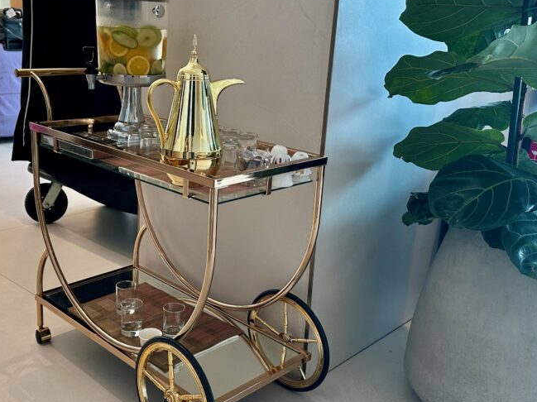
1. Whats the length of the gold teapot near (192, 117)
0.3 m
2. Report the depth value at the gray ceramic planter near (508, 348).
2.0 m
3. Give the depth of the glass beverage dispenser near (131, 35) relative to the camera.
2.2 m
